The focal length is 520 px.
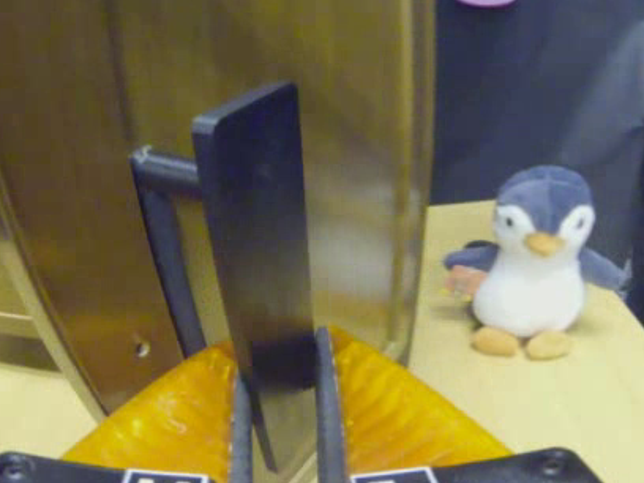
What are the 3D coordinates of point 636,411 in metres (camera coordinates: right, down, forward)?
(0.323, 0.219, 0.424)

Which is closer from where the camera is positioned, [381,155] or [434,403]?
[434,403]

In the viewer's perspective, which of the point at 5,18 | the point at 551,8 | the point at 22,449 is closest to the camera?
the point at 5,18

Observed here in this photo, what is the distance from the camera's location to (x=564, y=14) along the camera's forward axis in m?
0.78

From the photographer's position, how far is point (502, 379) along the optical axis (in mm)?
505

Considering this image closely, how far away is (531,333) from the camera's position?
0.53 metres

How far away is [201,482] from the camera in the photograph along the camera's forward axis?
77 millimetres

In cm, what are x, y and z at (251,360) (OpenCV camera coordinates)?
(-1.5, 3.2, 11.4)

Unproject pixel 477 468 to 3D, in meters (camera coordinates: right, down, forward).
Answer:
(0.027, 0.047, 0.079)

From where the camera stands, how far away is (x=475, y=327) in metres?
0.58

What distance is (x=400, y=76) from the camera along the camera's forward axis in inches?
11.76

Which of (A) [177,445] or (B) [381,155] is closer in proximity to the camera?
(A) [177,445]

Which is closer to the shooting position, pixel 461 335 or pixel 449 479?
pixel 449 479

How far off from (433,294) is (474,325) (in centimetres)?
7.9

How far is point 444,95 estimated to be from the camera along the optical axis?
2.835 feet

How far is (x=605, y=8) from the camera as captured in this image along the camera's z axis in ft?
2.50

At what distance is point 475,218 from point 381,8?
576 millimetres

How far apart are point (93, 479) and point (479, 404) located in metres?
0.47

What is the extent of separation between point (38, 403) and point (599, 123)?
3.502ft

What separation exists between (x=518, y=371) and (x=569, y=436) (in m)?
0.11

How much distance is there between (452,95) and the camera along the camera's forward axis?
0.86 metres

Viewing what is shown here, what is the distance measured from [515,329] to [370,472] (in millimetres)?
495

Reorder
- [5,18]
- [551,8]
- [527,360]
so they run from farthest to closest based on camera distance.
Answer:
1. [551,8]
2. [527,360]
3. [5,18]
